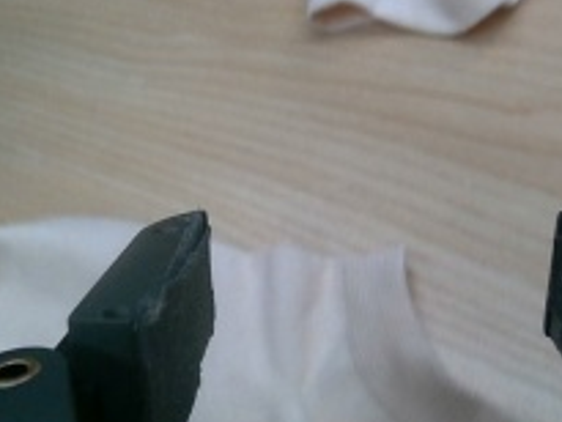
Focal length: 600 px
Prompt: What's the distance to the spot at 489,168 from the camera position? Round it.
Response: I'd estimate 7 in.

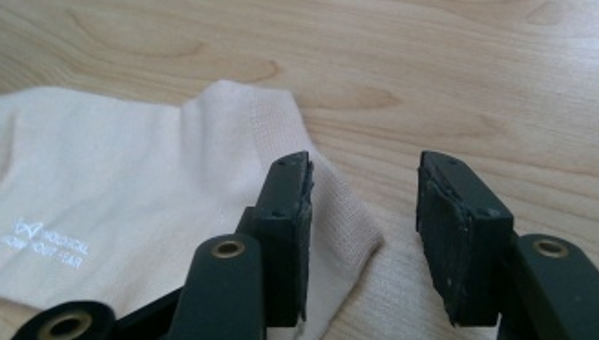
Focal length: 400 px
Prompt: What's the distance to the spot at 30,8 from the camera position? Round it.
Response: I'd estimate 9 in.

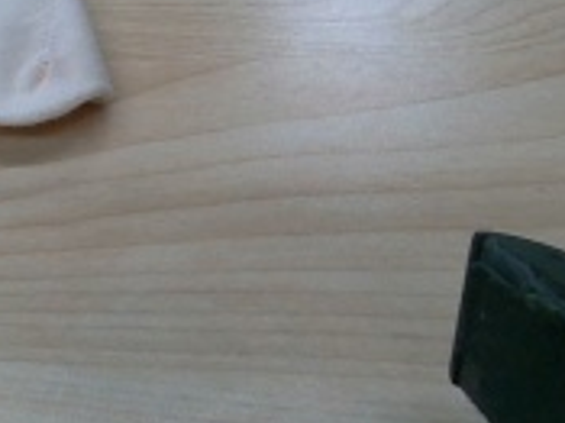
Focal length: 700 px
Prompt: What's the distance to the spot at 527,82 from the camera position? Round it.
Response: I'd estimate 7 in.

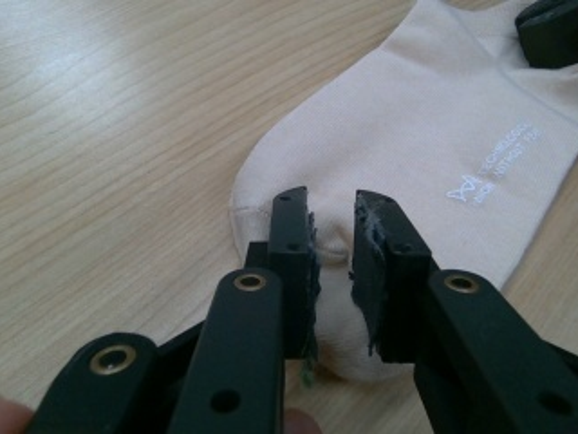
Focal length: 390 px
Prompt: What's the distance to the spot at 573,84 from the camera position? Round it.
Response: I'd estimate 6 in.

